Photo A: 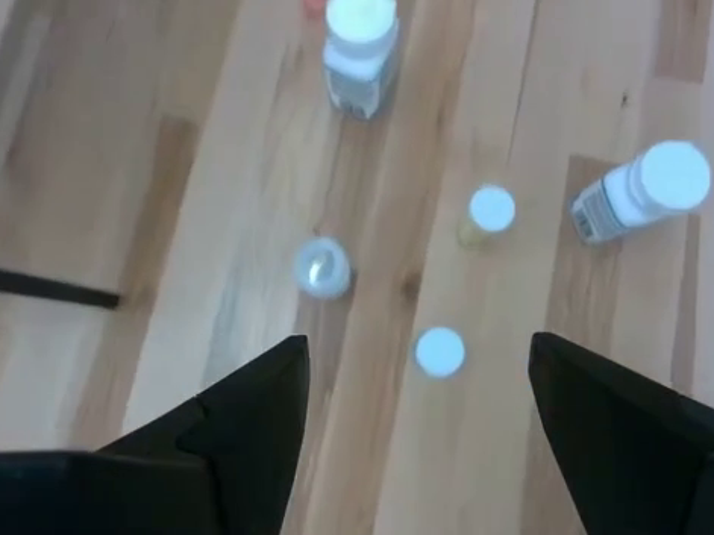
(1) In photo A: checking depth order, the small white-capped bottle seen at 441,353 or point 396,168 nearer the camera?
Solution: the small white-capped bottle seen at 441,353
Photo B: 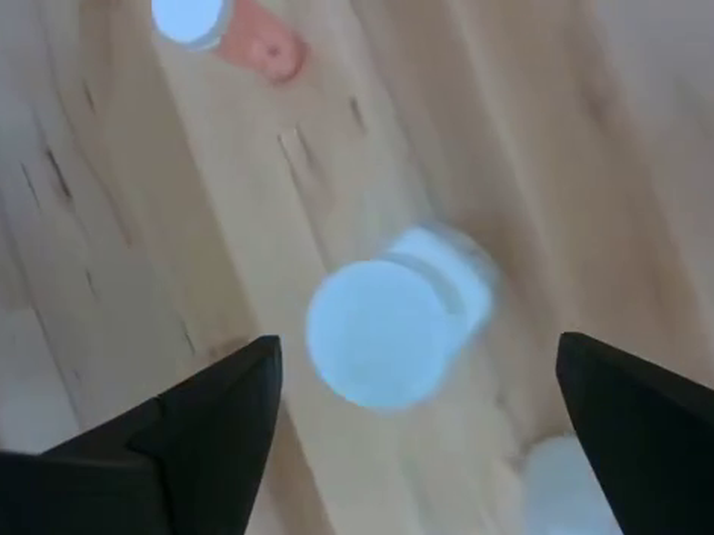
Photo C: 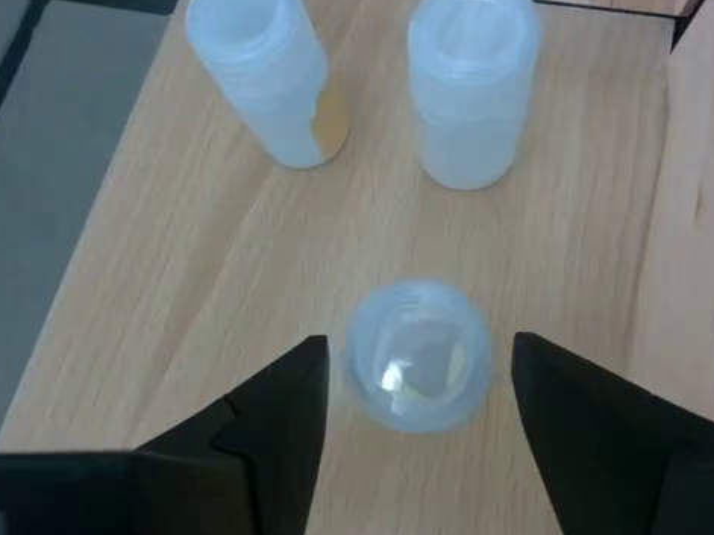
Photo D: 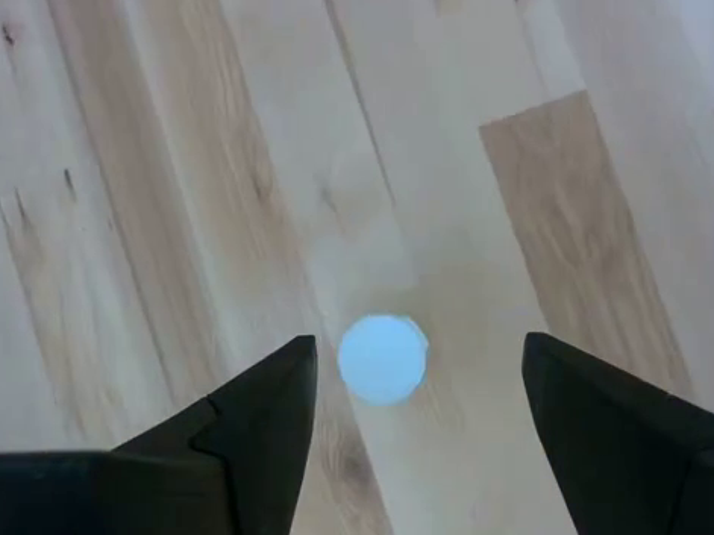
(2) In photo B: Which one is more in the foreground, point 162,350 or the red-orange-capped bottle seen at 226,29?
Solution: the red-orange-capped bottle seen at 226,29
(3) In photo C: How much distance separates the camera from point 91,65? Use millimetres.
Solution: approx. 1404 millimetres
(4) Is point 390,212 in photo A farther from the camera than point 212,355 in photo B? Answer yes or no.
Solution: yes
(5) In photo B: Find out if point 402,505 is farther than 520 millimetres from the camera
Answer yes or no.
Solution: no
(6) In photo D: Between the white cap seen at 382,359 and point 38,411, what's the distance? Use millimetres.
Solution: approx. 180 millimetres
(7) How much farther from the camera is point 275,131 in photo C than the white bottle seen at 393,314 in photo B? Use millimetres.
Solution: 37 millimetres
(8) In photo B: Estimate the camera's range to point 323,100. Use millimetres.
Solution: approx. 209 millimetres
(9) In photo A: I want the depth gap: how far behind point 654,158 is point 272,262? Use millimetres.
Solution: approx. 81 millimetres
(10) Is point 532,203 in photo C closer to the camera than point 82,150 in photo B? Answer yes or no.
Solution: yes
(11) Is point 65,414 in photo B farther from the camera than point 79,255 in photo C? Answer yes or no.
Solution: yes
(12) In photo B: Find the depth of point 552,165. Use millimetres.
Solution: approx. 182 millimetres
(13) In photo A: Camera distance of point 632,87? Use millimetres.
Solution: approx. 356 millimetres
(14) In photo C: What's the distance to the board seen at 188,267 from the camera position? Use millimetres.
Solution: approx. 177 millimetres
